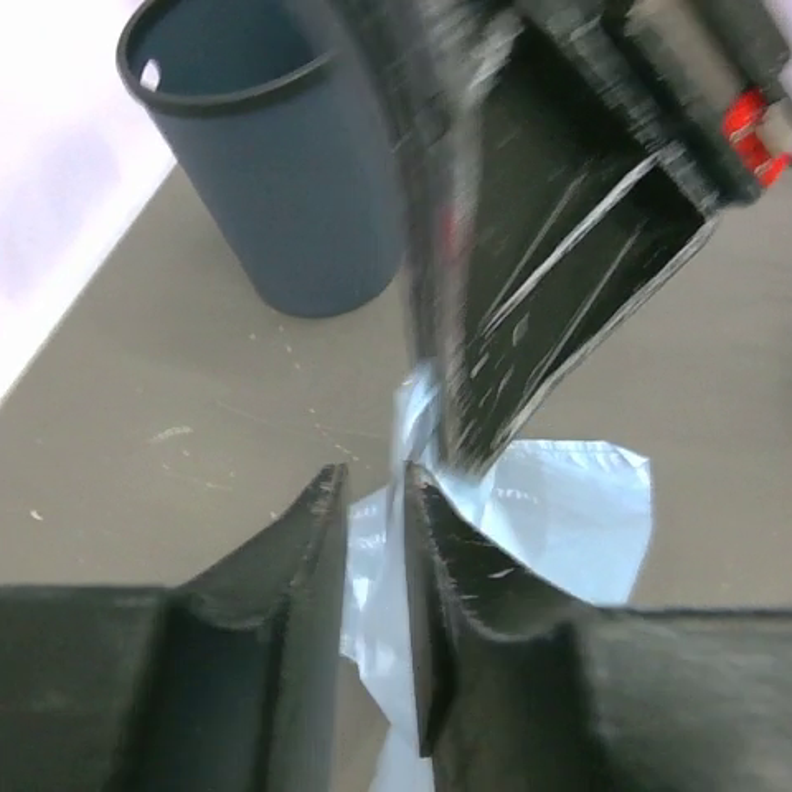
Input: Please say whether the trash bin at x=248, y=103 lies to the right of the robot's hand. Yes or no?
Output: no
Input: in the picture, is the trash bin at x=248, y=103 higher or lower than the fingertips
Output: higher
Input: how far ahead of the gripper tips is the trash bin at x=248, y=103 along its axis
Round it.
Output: 33 cm
